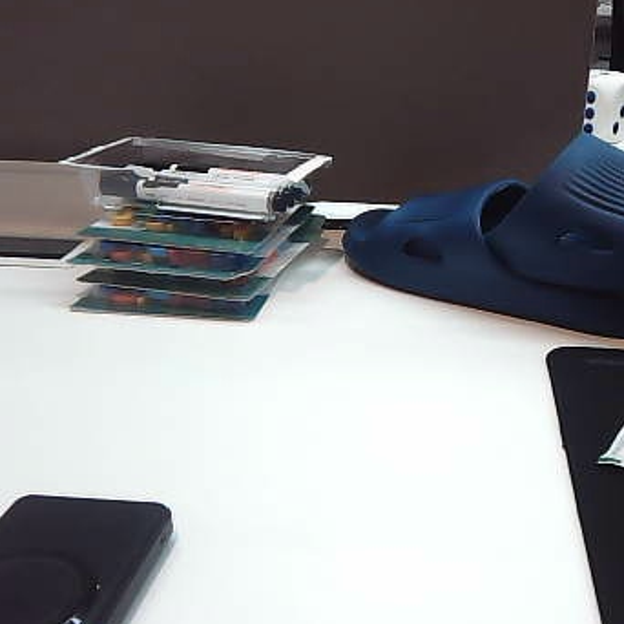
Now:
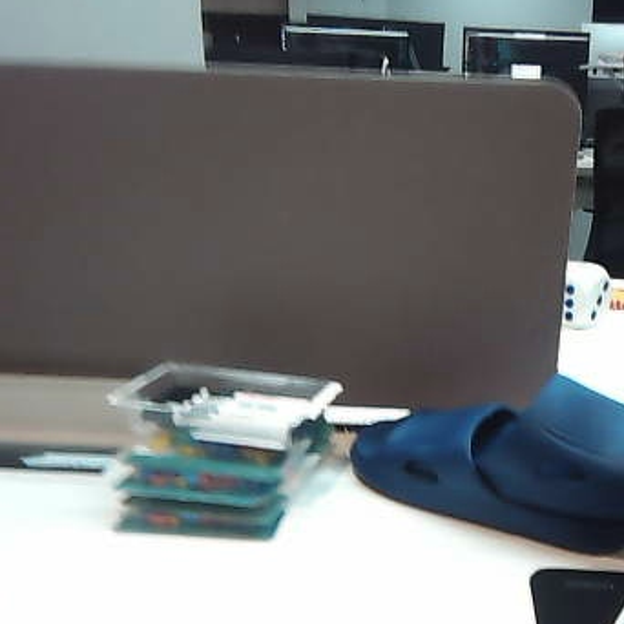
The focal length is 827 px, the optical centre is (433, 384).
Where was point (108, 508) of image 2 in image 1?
[63, 289]
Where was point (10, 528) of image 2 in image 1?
out of view
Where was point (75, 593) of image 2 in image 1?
[23, 364]
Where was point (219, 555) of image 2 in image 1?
[191, 333]
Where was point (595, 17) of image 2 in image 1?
out of view
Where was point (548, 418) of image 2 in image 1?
[571, 178]
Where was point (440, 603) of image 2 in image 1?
[444, 378]
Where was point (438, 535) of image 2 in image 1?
[442, 319]
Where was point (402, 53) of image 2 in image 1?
out of view
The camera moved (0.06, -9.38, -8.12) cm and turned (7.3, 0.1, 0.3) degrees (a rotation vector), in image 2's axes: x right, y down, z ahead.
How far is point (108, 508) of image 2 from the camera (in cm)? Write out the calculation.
Same point in image 1: (63, 289)
Lens distortion: small
Corrected for the turn = (63, 289) rotated by (-7.3, -0.1, -0.3) degrees = (63, 397)
Disparity in y = 397 - 508 = -111 px
Pixels from centre = 397 - 384 = 13 px
Depth = (focal length * move down - pixels from centre * move ahead) / disparity = (827 * (-9.38) - 13 * (-8.12)) / (-111) = (-7757.26 - (-105.56)) / (-111) = -7651.7 / (-111) = 68.9 cm
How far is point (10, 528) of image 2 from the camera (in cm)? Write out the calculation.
Same point in image 1: out of view, so can't triangulate
Depth ≈ 66.6 cm
